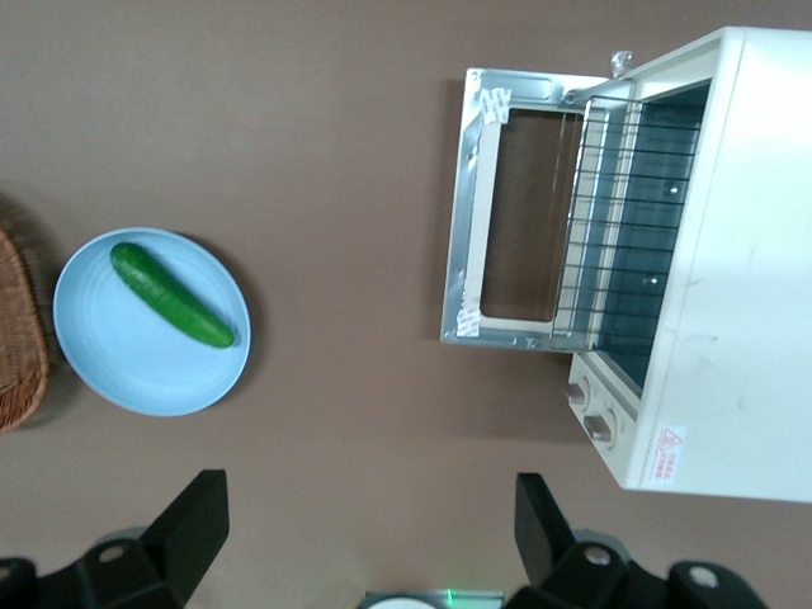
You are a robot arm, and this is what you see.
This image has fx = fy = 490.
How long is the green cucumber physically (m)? approx. 0.160 m
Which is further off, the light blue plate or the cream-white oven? the light blue plate
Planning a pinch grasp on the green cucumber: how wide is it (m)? approx. 0.042 m
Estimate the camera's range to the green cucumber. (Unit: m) approx. 0.542 m
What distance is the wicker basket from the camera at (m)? approx. 0.585 m
